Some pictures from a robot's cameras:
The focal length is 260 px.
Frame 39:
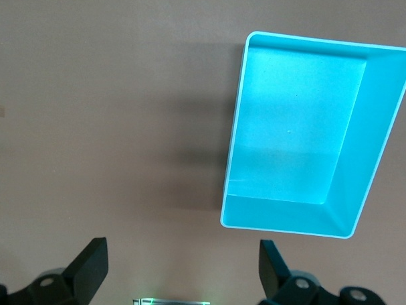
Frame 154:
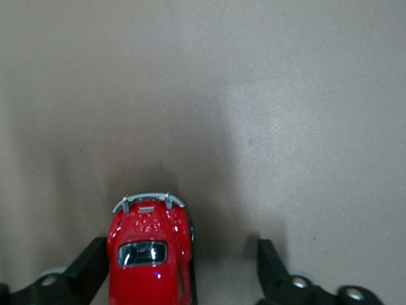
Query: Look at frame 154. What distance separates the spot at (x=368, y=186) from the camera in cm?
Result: The spot at (x=368, y=186) lies at roughly 15.2 centimetres from the camera.
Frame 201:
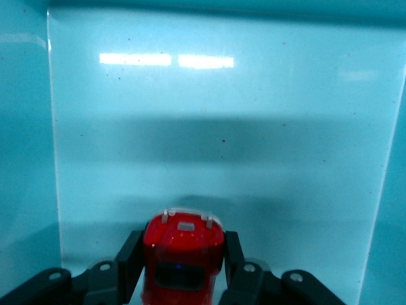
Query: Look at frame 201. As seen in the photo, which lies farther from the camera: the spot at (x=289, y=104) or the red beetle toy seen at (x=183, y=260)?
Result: Out of the spot at (x=289, y=104) and the red beetle toy seen at (x=183, y=260), the one further from the camera is the spot at (x=289, y=104).
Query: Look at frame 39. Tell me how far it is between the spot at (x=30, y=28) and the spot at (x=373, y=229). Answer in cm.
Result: The segment joining the spot at (x=30, y=28) and the spot at (x=373, y=229) has a length of 79.3 centimetres.
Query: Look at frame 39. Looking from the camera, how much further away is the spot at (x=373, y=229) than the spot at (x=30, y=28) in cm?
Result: The depth of the spot at (x=373, y=229) exceeds that of the spot at (x=30, y=28) by 11.8 centimetres.
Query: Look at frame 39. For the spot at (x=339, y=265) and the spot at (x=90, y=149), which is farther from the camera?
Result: Comparing the spot at (x=339, y=265) with the spot at (x=90, y=149), the object at greater depth is the spot at (x=339, y=265).
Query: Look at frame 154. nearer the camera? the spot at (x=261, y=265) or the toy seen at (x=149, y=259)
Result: Between the spot at (x=261, y=265) and the toy seen at (x=149, y=259), the lens is nearest to the toy seen at (x=149, y=259).
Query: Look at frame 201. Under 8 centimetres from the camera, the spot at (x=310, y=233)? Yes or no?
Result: no
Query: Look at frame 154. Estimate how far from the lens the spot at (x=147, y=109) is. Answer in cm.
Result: The spot at (x=147, y=109) is at a depth of 15.0 centimetres.
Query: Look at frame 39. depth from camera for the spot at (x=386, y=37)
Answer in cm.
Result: The depth at the spot at (x=386, y=37) is 44.3 centimetres.
